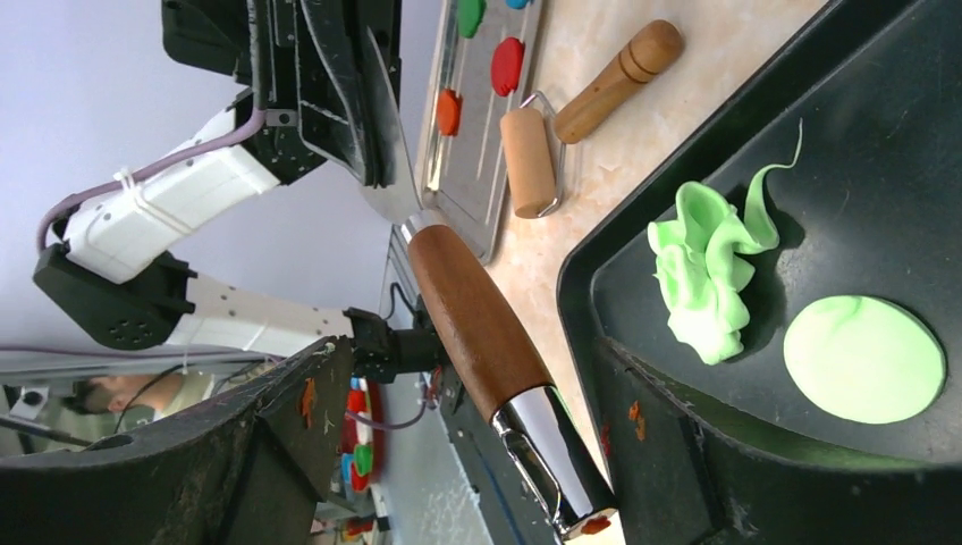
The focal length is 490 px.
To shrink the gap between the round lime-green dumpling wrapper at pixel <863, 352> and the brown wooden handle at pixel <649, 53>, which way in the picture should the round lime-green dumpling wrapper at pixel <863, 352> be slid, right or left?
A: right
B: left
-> B
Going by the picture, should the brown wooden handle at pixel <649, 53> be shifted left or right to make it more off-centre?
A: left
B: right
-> B
